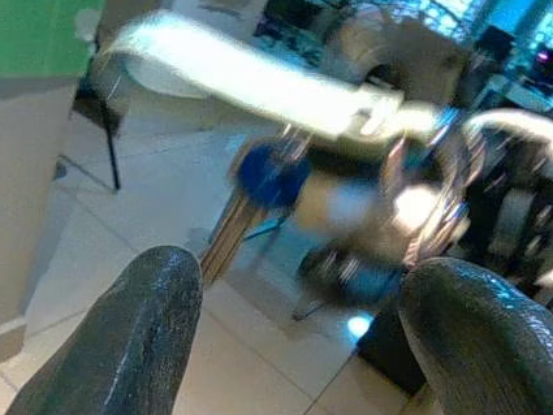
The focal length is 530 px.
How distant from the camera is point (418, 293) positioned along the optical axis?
10.0cm

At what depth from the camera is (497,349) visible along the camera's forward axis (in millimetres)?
74

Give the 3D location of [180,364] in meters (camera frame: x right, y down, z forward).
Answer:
(-0.016, 0.026, 0.083)

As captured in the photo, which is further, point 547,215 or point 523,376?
point 547,215

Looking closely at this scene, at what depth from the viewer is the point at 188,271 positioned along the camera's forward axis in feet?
0.32

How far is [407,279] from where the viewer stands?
11.1 cm

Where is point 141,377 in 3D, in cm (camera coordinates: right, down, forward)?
(-1.7, 2.1, 6.5)

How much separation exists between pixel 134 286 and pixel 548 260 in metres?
0.14

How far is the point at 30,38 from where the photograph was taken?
2.138 feet

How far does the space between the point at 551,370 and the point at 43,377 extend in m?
0.06

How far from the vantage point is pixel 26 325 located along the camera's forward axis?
3.401 feet

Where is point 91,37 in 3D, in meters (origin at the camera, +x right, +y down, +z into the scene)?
(-0.257, -0.235, 0.734)

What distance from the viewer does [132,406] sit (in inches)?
2.40

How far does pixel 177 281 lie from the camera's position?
8.9cm

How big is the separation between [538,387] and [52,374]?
59mm

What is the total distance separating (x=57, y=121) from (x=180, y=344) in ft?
2.62

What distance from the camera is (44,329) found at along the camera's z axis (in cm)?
104.7

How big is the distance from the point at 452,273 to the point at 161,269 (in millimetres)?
51
